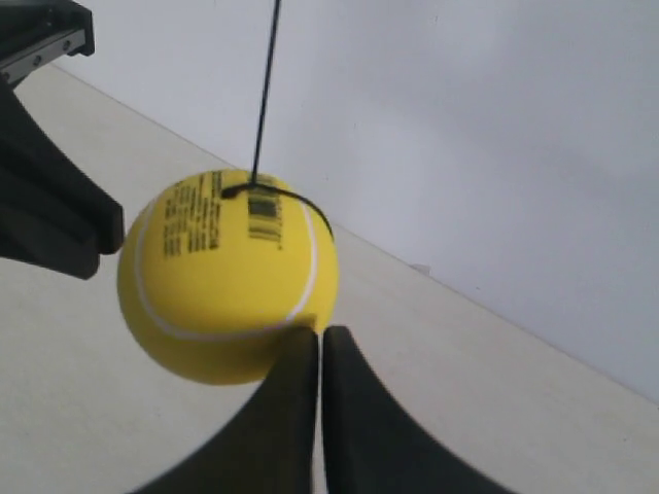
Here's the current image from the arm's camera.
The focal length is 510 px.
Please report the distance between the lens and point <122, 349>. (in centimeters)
Looks like 36.8 centimeters.
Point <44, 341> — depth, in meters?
Looks like 0.363 meters.
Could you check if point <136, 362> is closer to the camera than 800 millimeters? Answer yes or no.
yes
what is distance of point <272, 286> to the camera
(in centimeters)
Looks like 11.2 centimeters.
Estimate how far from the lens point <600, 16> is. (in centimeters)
Roughly 35.1 centimeters from the viewpoint.
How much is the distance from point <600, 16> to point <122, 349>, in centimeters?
It comes to 40.8 centimeters.
